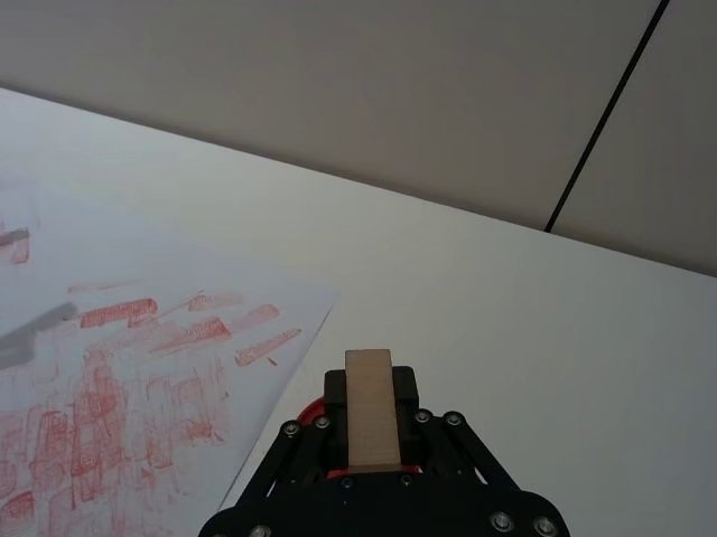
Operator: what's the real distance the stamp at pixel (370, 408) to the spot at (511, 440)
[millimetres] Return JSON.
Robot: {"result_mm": 120}
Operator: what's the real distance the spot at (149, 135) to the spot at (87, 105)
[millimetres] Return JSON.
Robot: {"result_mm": 100}
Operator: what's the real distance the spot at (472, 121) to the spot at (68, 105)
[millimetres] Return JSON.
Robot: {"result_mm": 407}
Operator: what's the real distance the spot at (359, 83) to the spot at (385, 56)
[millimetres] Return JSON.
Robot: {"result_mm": 29}
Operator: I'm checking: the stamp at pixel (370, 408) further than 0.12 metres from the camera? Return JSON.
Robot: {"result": true}
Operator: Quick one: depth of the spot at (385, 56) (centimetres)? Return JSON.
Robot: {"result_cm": 30.6}
